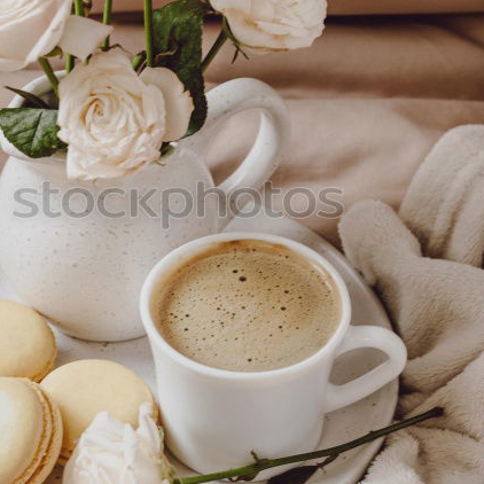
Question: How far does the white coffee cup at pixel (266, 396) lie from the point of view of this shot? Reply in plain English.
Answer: The distance between the lens and the white coffee cup at pixel (266, 396) is 0.602 m.

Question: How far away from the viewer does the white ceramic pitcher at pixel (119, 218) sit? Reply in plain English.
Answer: The white ceramic pitcher at pixel (119, 218) is at a depth of 0.638 m.

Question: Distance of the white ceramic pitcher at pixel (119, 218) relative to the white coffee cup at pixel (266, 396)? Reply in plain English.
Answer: The distance of the white coffee cup at pixel (266, 396) from the white ceramic pitcher at pixel (119, 218) is about 0.093 m.

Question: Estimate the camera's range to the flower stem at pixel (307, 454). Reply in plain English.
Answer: From the lens, the flower stem at pixel (307, 454) is about 0.619 m away.

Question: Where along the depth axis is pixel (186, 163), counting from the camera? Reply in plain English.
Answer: Pixel (186, 163) has a depth from the camera of 0.642 m.

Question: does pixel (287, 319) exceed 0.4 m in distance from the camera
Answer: yep

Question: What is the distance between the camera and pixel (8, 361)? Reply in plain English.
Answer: The photo places pixel (8, 361) at a depth of 0.646 m.

